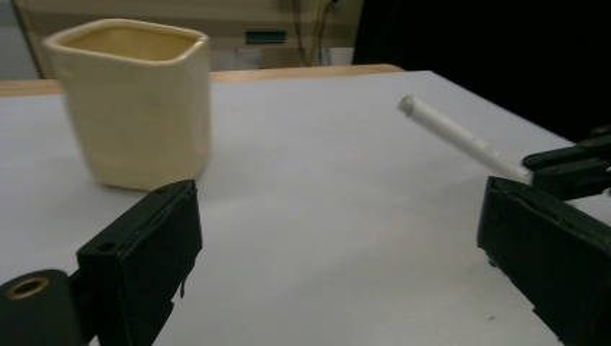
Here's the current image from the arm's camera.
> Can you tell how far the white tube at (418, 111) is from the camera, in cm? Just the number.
18.6
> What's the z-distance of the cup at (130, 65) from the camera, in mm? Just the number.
182
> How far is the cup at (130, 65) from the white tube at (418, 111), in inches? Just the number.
6.8
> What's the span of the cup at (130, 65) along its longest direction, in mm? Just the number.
129
